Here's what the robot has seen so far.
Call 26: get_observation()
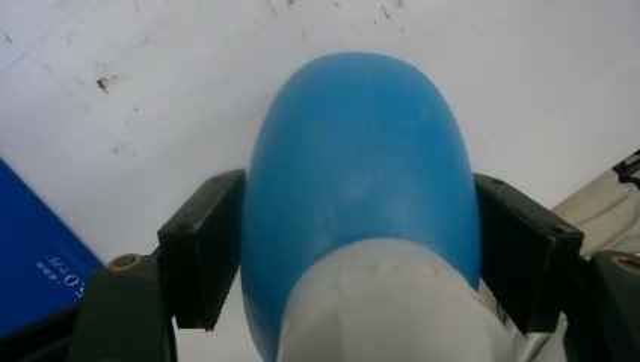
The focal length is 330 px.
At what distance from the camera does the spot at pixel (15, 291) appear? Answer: 6.8 in
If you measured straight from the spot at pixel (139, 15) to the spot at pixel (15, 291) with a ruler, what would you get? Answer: 6.7 in
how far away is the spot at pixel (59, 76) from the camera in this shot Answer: 8.0 in
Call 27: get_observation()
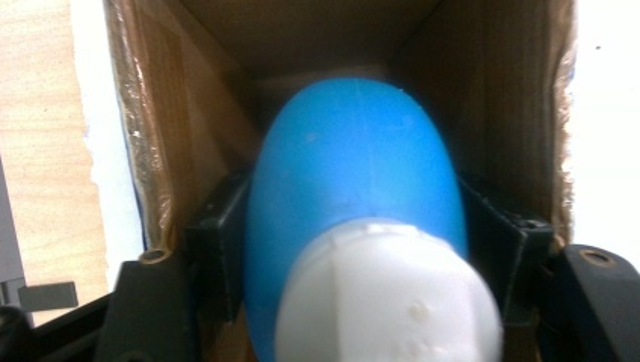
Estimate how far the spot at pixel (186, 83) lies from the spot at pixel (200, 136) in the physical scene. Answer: 0.6 in
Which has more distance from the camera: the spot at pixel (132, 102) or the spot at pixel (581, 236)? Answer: the spot at pixel (581, 236)
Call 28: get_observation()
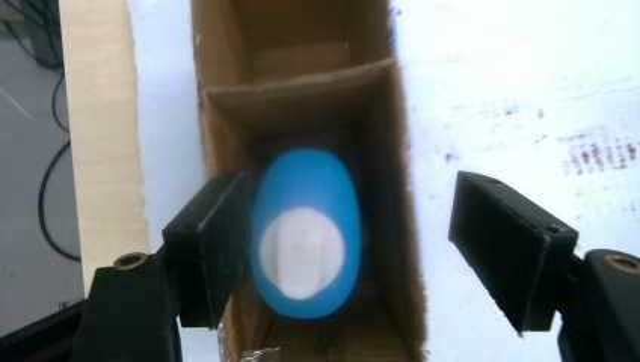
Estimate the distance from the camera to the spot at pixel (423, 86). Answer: 12.8 in
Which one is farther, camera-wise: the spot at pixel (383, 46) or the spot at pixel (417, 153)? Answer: the spot at pixel (417, 153)
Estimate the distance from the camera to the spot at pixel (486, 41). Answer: 12.9 in
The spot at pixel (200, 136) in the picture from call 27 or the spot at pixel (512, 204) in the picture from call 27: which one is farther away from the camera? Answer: the spot at pixel (200, 136) in the picture from call 27
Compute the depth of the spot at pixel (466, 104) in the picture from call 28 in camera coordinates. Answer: 12.7 in
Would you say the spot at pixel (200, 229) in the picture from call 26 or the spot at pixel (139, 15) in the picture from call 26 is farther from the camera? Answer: the spot at pixel (139, 15) in the picture from call 26
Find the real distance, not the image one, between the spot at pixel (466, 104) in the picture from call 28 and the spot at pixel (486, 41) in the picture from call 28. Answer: 2.7 in
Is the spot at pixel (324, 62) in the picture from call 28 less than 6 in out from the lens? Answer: no
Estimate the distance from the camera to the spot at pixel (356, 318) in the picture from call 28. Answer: 9.1 in
